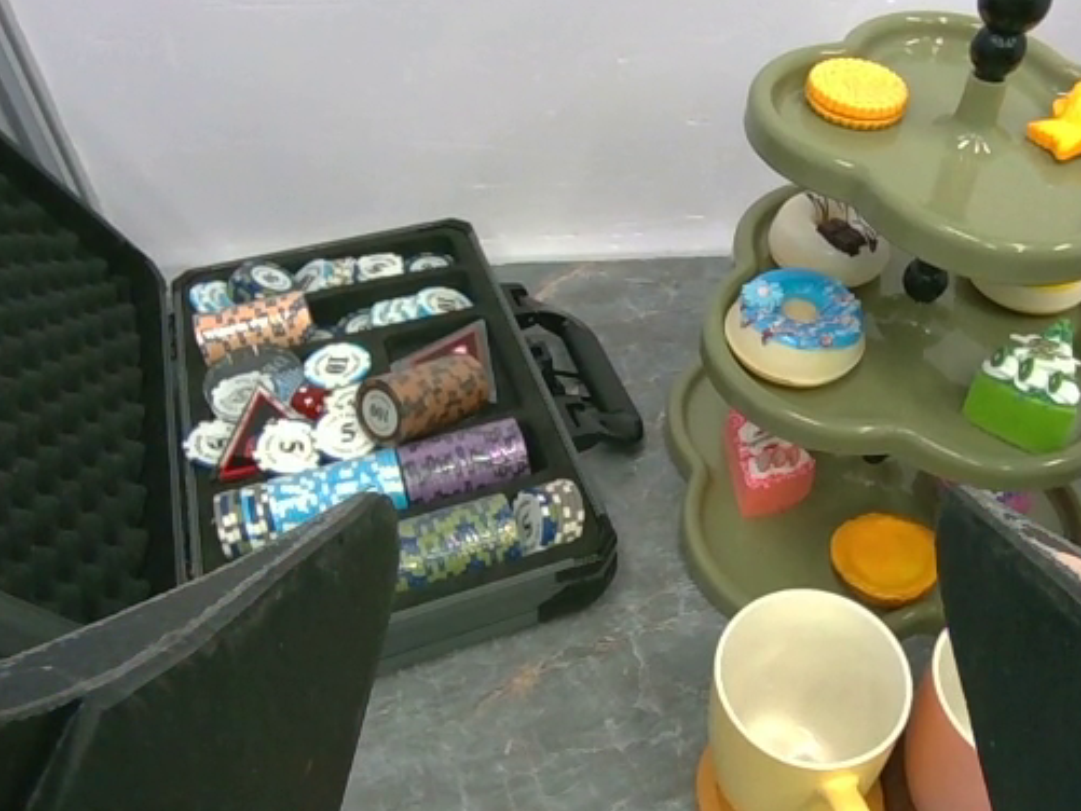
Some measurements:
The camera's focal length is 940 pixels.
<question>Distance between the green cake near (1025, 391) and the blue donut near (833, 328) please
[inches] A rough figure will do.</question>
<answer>approximately 4 inches</answer>
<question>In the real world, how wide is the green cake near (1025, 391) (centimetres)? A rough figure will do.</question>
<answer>approximately 4 centimetres</answer>
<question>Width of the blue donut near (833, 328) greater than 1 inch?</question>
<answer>yes</answer>
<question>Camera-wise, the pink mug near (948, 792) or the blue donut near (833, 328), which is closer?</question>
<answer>the pink mug</answer>
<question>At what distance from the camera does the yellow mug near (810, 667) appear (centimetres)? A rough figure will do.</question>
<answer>approximately 42 centimetres</answer>
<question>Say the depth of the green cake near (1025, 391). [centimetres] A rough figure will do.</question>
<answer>approximately 43 centimetres</answer>
